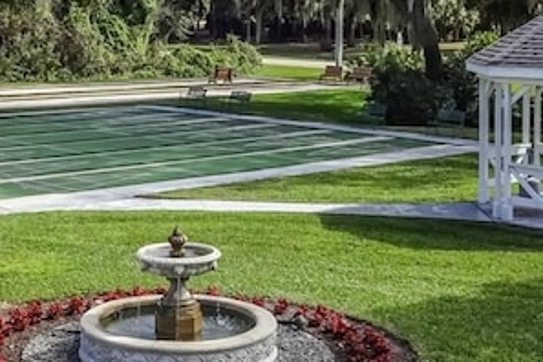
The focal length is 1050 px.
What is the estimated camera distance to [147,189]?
17696 mm

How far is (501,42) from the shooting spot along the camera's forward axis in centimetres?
1654

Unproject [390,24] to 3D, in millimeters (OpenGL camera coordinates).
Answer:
(4012, 5293, -35666)

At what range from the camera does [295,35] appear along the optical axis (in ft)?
255

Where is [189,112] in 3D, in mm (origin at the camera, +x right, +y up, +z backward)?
(-2480, 2065, -31525)

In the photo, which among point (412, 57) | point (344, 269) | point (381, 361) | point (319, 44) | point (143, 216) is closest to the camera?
point (381, 361)

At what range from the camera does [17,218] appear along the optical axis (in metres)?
14.8

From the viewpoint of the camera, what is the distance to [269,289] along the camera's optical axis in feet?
36.0

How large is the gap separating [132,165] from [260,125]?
8.20 metres

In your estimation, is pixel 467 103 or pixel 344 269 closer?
pixel 344 269

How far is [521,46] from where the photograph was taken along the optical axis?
51.3ft

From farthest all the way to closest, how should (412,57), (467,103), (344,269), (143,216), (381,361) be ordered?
(412,57) → (467,103) → (143,216) → (344,269) → (381,361)

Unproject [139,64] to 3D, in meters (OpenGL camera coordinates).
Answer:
(-5.83, 5.14, -46.09)

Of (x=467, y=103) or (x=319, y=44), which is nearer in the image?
(x=467, y=103)

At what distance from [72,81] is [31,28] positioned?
2.70 metres

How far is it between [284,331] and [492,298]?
8.56 feet

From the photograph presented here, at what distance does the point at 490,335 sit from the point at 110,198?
857 cm

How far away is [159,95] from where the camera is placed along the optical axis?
1473 inches

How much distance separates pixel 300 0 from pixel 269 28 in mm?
39020

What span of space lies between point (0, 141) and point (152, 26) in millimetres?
25910

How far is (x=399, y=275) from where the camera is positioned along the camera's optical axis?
1194 cm

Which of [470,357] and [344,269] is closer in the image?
[470,357]

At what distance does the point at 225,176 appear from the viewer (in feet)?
63.7
